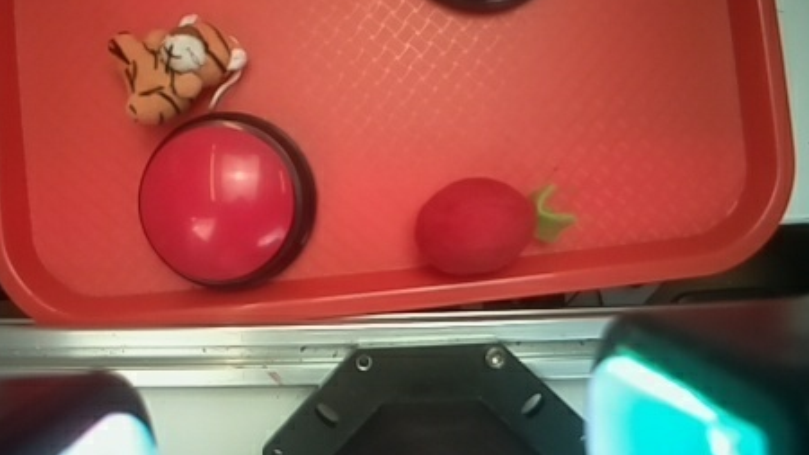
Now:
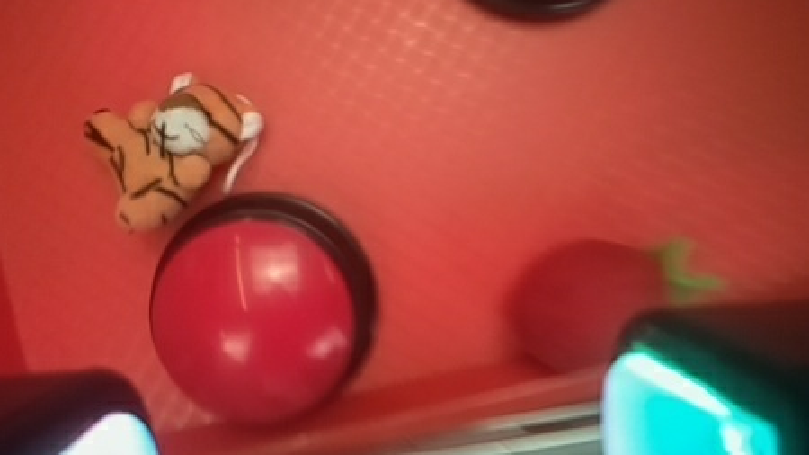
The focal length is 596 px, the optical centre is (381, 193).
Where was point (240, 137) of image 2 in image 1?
[227, 67]
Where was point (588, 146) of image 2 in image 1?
[496, 112]
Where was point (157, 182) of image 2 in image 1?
[160, 88]
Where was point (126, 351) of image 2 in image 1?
[116, 226]
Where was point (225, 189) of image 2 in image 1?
[211, 106]
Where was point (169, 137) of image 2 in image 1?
[174, 56]
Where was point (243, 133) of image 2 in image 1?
[231, 65]
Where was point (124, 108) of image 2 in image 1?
[142, 34]
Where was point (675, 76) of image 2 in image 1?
[570, 68]
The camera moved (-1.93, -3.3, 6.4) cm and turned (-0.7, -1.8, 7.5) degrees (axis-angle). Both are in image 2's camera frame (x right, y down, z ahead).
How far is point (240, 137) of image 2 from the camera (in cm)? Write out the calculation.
Match in image 1: (227, 67)
Lens distortion: small
Without the rotation = (227, 67) rotated by (0.7, 1.8, -7.5) degrees = (231, 80)
Parallax in y = 80 − 137 = -57 px
Pixels from centre = 80 − 193 = -113 px
Depth = (focal length × move down − pixels from centre × move ahead) ÷ parallax = (596 × (-3.3) − (-113) × 6.4) ÷ (-57) = (-1966.8 − (-723.2)) ÷ (-57) = -1243.6 ÷ (-57) = 21.8 cm
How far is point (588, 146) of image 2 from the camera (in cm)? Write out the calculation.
Match in image 1: (496, 112)
Lens distortion: small
Without the rotation = (496, 112) rotated by (0.7, 1.8, -7.5) degrees = (504, 88)
Parallax in x = 504 − 588 = -84 px
Pixels from centre = 504 − 381 = 123 px
Depth = (focal length × move right − pixels from centre × move ahead) ÷ parallax = (596 × (-1.93) − 123 × 6.4) ÷ (-84) = (-1150.28 − 787.2) ÷ (-84) = -1937.48 ÷ (-84) = 23.1 cm
